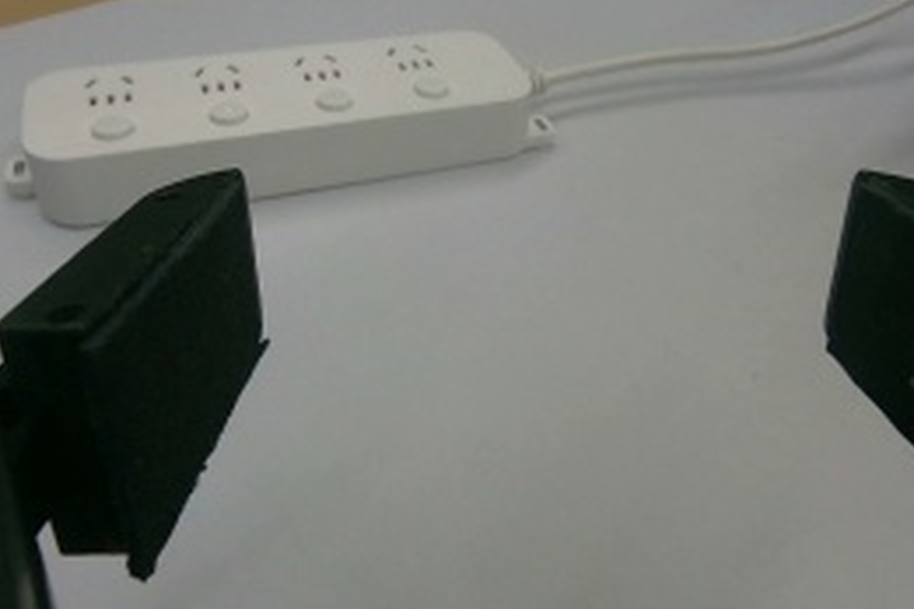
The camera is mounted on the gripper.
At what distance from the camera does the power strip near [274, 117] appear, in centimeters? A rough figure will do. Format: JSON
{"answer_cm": 30}
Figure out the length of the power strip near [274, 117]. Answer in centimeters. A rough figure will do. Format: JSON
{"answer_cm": 20}
